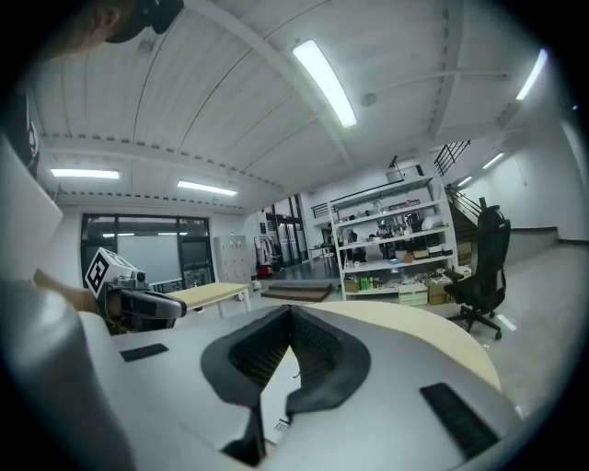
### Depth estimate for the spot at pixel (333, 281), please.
321.4 centimetres.

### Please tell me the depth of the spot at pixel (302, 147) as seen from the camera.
232.1 centimetres.

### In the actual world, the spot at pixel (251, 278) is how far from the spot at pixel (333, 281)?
299.9 centimetres.

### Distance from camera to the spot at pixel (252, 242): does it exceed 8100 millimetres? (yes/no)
No.

